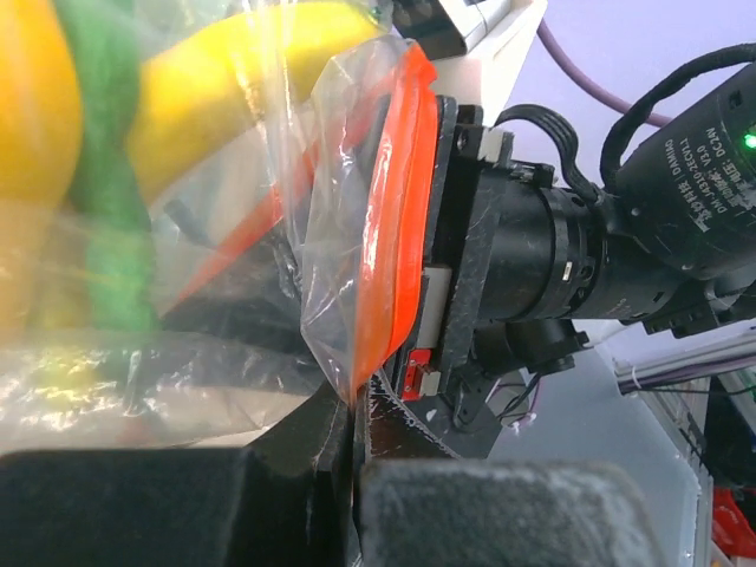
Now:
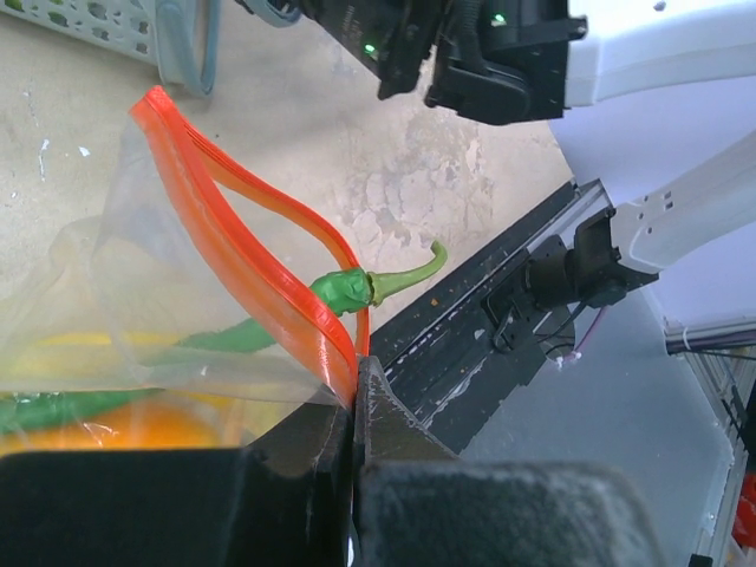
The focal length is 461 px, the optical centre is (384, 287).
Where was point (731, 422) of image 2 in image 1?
[692, 450]
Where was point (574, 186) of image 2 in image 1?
hidden
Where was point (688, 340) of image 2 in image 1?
[637, 379]
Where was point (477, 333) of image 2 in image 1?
[430, 414]
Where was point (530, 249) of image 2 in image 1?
[474, 316]
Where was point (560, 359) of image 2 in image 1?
[516, 424]
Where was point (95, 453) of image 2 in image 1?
on the gripper
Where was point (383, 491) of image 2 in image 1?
on the gripper
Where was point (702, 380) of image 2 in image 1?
[658, 414]
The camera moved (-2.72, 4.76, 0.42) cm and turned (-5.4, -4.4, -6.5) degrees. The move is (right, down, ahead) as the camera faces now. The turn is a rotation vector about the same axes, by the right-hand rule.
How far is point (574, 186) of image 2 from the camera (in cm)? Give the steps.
In image 1: hidden, so can't triangulate
Depth by eye ~ 74.5 cm
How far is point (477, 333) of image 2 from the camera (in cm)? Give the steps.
In image 1: (430, 414)
Lens distortion: small
Corrected for the turn = (430, 414) rotated by (5.4, 4.4, 6.5) degrees = (453, 376)
Parallax in y = 376 - 333 = 43 px
Pixels from centre = 376 - 287 = 89 px
Depth = (focal length * move down - pixels from centre * move ahead) / parallax = (461 * 4.76 - 89 * 0.42) / 43 = (2194.36 - 37.38) / 43 = 2156.98 / 43 = 50.2 cm
